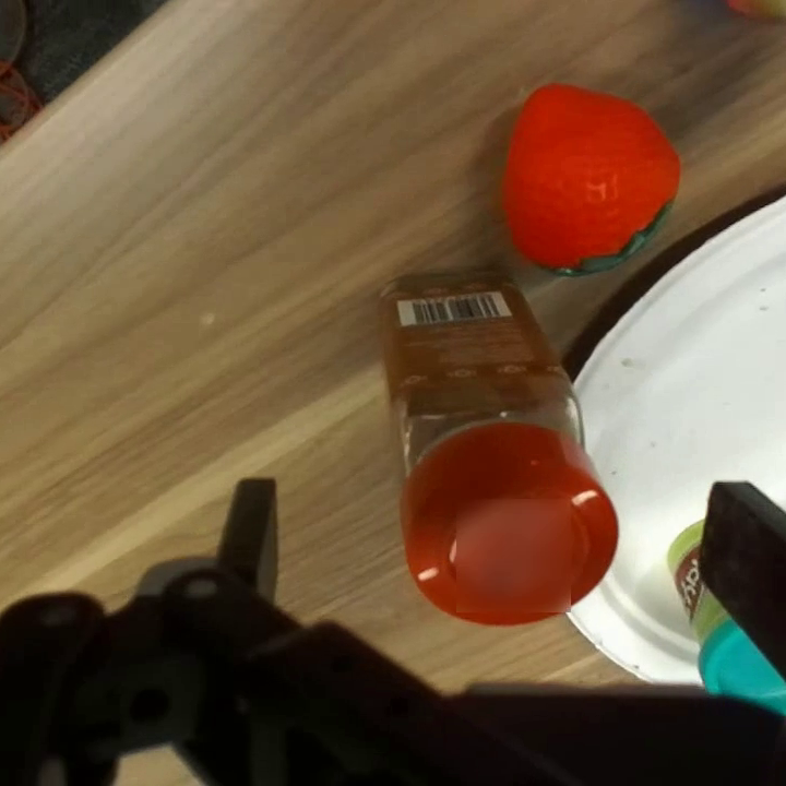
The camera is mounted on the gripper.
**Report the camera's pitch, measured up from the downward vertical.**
29°.

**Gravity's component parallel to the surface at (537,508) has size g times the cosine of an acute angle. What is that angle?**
87°.

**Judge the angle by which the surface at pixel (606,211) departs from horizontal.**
1°.

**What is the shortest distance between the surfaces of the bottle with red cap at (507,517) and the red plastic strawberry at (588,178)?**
1 cm.

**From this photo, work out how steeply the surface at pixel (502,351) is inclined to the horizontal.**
89°.

